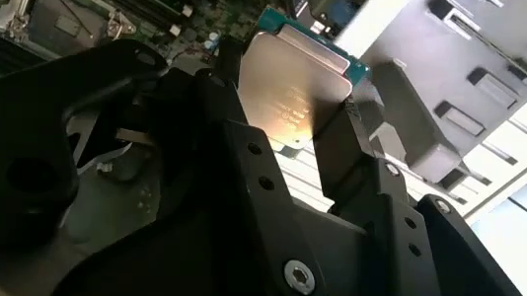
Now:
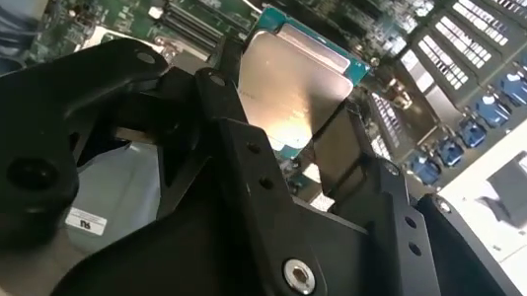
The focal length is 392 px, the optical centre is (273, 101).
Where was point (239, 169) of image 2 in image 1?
on the gripper
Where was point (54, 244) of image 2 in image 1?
on the gripper
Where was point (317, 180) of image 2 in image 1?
hidden
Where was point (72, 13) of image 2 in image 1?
out of view
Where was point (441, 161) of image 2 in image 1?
hidden
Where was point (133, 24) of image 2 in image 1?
out of view
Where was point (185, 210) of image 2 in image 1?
on the gripper
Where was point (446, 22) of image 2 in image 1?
out of view
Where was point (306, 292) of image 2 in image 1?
on the gripper
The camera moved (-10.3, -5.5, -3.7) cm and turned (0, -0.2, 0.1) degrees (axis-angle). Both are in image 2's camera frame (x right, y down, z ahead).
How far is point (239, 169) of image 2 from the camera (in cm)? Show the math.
In image 1: it moves with the camera, so can't triangulate
Depth: about 7.8 cm
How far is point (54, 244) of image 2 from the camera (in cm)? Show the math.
In image 1: it moves with the camera, so can't triangulate
Depth: about 6.1 cm
